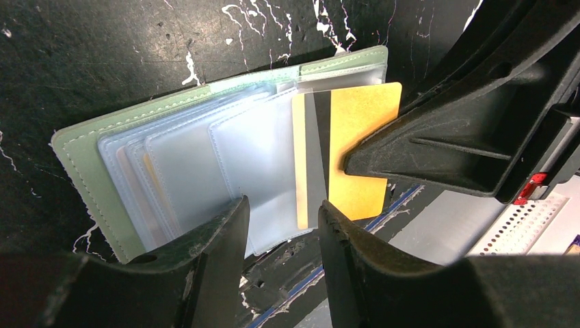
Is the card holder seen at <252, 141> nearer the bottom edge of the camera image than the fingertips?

no

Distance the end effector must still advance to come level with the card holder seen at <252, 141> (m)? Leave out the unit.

0.015

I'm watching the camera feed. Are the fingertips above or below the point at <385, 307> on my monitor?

above

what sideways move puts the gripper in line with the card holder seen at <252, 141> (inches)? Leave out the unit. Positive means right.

-0.5

